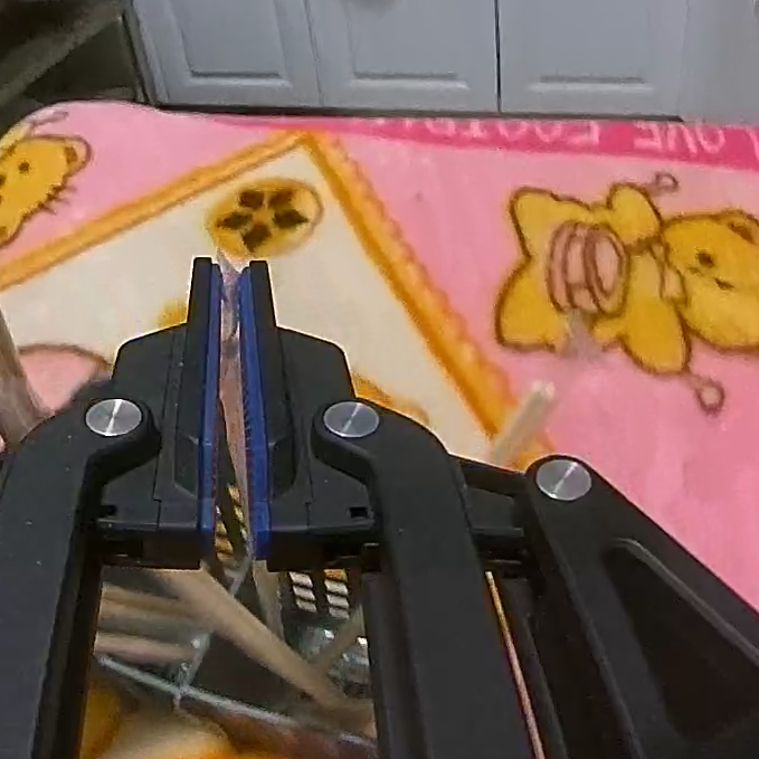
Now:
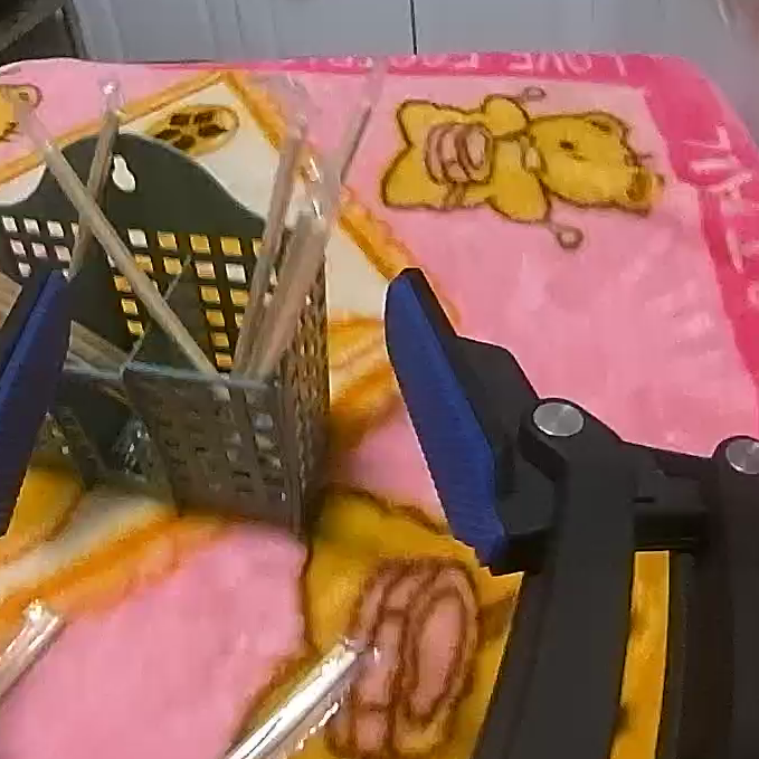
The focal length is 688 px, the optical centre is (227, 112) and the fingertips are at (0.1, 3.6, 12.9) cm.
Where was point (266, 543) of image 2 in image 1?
out of view
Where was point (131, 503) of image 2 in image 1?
[181, 732]
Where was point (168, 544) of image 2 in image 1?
out of view
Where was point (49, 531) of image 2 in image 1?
[89, 752]
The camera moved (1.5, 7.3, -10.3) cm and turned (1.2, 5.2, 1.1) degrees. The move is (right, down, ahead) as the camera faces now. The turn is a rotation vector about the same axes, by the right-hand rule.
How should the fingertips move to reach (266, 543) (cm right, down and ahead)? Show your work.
In image 1: out of view, so can't triangulate
Depth by eye ≈ 26.4 cm
Right of the camera ≈ 1.8 cm
Down from the camera ≈ 19.3 cm
From the fingertips = (right, down, depth) − fingertips = (1.8, 19.3, 26.4) − (0.1, 3.6, 12.9) = (1.7, 15.7, 13.5) cm
Between the fingers? no
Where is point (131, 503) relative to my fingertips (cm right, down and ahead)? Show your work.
In image 1: (181, 732)
Lens distortion: too large to triangulate
Depth by eye ≈ 29.2 cm
Right of the camera ≈ -4.6 cm
Down from the camera ≈ 18.9 cm
From the fingertips = (right, down, depth) − fingertips = (-4.6, 18.9, 29.2) − (0.1, 3.6, 12.9) = (-4.7, 15.3, 16.3) cm
Between the fingers? no
